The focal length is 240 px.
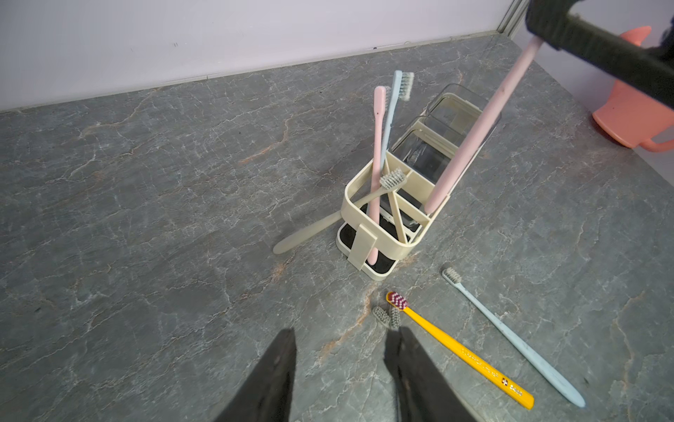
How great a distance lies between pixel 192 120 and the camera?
1.252 ft

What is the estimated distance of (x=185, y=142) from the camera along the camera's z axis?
1.183 feet

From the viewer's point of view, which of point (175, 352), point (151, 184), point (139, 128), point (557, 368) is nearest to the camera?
point (175, 352)

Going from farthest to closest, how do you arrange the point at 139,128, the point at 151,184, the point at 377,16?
the point at 377,16 → the point at 139,128 → the point at 151,184

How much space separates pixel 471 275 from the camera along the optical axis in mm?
310

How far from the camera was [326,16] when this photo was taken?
1.512ft

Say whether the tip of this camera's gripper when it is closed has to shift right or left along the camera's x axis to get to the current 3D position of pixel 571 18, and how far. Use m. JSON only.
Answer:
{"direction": "right", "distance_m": 0.092}

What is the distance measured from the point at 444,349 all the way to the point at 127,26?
0.612m

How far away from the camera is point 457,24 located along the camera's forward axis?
0.590 meters

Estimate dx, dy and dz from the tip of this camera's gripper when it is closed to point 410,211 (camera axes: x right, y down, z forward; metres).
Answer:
(0.065, -0.048, 0.124)

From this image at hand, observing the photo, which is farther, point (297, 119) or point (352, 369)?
point (297, 119)

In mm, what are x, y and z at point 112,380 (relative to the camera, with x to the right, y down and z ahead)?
(-220, 156, 229)

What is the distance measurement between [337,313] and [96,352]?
24.6cm

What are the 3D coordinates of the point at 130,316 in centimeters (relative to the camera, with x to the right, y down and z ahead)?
(-22.5, 10.9, 25.4)

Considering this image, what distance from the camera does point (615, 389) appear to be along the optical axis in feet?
0.878

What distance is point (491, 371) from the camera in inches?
10.07

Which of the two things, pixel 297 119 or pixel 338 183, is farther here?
pixel 297 119

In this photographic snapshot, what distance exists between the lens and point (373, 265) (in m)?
0.285

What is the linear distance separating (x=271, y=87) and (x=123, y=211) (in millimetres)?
292

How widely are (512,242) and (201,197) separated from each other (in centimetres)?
43.9

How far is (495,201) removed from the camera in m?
0.368

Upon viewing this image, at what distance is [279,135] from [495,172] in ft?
1.185

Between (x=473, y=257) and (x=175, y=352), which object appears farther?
(x=473, y=257)

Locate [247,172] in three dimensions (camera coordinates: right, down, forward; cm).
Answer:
(-13.6, -4.8, 34.7)

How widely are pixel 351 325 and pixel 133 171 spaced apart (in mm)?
353

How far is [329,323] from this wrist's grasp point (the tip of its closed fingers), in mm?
188

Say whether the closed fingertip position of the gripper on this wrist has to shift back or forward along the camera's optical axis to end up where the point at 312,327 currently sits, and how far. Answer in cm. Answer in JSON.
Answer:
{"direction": "forward", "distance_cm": 17.0}
